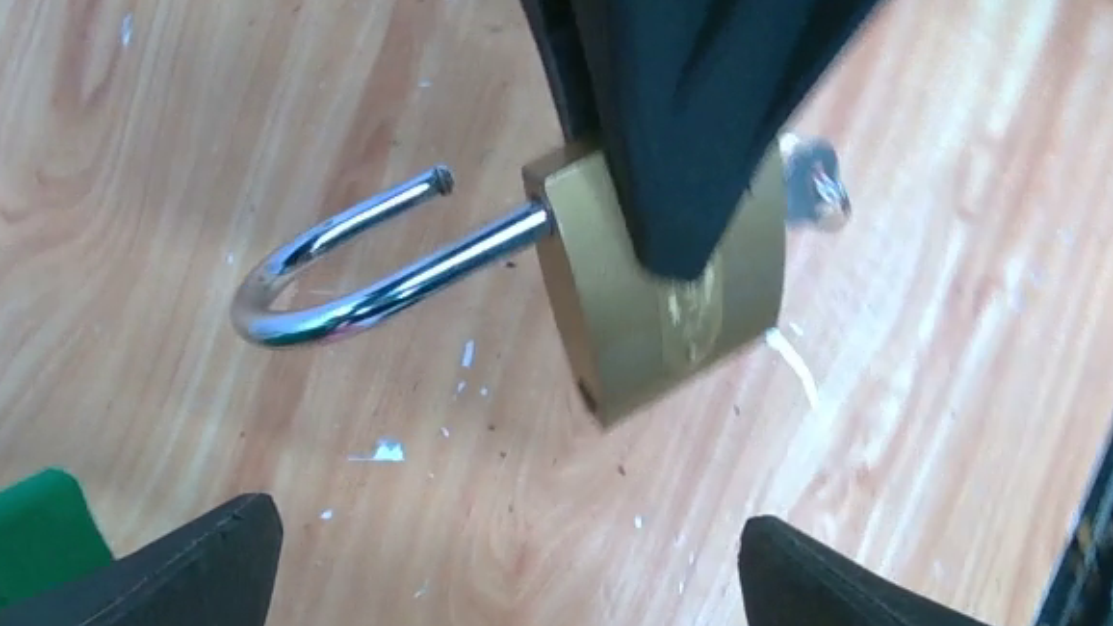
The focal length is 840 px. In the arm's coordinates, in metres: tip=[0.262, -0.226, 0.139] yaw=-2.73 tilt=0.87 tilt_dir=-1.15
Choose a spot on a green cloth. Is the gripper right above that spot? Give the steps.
Green cloth: pixel (16, 546)
Where the gripper would land: (514, 477)
Gap right in the image ~ -0.076 m
Gap up in the image ~ -0.003 m
Image right, in the arm's axes = (cos(yaw), sin(yaw)) = (cos(-2.73), sin(-2.73)) = (-0.916, -0.400)
Image up, in the arm's axes = (-sin(yaw), cos(yaw)) = (0.400, -0.916)
Move = gap right * image right + gap up * image up = -0.076 * (-0.916, -0.400) + (-0.003) * (0.400, -0.916) = (0.068, 0.033) m
Goal = tip + move = (0.262, -0.226) + (0.068, 0.033) = (0.330, -0.193) m
Length of the move = sqrt(0.068**2 + 0.033**2) = 0.076 m
Lined up (within 0.02 m)? 0.076 >= 0.02, so no
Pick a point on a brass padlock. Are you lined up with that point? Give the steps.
Brass padlock: pixel (649, 326)
Where the gripper would land: (514, 477)
Gap right in the image ~ 0.028 m
Gap up in the image ~ 0.038 m
Image right, in the arm's axes = (cos(yaw), sin(yaw)) = (cos(-2.73), sin(-2.73)) = (-0.916, -0.400)
Image up, in the arm's axes = (-sin(yaw), cos(yaw)) = (0.400, -0.916)
Move = gap right * image right + gap up * image up = 0.028 * (-0.916, -0.400) + 0.038 * (0.400, -0.916) = (-0.010, -0.046) m
Goal = tip + move = (0.262, -0.226) + (-0.010, -0.046) = (0.252, -0.272) m
Length of the move = sqrt((-0.010)**2 + (-0.046)**2) = 0.047 m
Lined up (within 0.02 m)? 0.047 >= 0.02, so no
